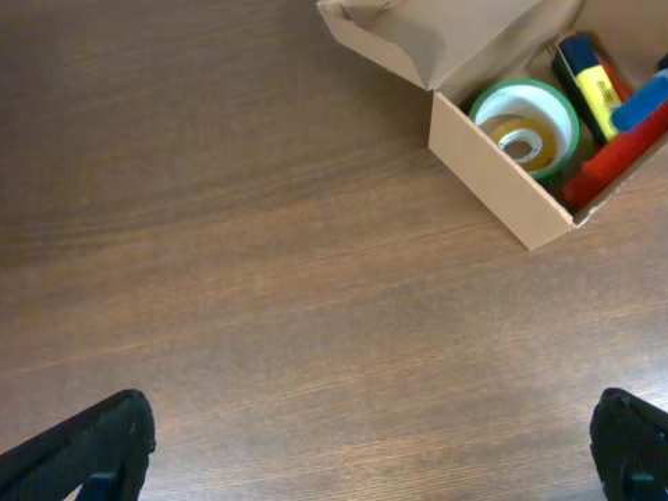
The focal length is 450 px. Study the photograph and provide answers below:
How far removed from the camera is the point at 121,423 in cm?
8.8

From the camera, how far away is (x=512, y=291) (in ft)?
1.254

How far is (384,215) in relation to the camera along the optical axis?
413 mm

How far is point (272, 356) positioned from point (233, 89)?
0.869 ft

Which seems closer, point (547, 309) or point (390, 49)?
point (390, 49)

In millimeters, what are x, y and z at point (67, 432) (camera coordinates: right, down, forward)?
(-43, 29, 77)

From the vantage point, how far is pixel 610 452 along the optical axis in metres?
0.084

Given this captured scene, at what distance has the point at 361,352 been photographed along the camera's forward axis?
0.394 meters

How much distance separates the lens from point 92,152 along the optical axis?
473 mm

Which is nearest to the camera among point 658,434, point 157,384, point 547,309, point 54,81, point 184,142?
point 658,434

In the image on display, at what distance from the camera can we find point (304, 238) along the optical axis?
421mm

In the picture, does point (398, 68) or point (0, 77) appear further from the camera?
point (0, 77)

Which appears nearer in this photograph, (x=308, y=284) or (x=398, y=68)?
(x=398, y=68)

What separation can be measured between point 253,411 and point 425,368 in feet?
0.502

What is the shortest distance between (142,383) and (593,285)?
0.408 meters

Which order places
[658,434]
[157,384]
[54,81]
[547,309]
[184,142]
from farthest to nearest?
[54,81] > [184,142] > [157,384] > [547,309] > [658,434]

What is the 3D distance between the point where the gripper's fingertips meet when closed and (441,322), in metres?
0.306

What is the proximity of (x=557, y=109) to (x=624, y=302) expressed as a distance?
0.574 feet

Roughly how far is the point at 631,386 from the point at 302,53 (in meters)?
0.431

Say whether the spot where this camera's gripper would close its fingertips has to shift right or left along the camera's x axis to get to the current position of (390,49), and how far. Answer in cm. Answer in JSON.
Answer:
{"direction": "right", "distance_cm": 3.3}

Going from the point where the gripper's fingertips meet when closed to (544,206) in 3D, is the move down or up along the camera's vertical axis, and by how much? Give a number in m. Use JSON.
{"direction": "up", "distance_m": 0.065}

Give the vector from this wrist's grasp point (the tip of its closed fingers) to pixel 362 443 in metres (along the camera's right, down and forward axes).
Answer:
(0.016, 0.129, 0.285)

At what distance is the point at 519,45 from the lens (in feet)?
1.206

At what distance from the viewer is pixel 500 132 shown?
392mm

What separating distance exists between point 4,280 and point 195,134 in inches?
8.99

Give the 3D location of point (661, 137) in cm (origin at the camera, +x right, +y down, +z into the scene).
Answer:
(26.6, -9.2, 34.0)

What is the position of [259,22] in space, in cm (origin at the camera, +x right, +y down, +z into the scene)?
(-7.6, -23.4, 47.2)
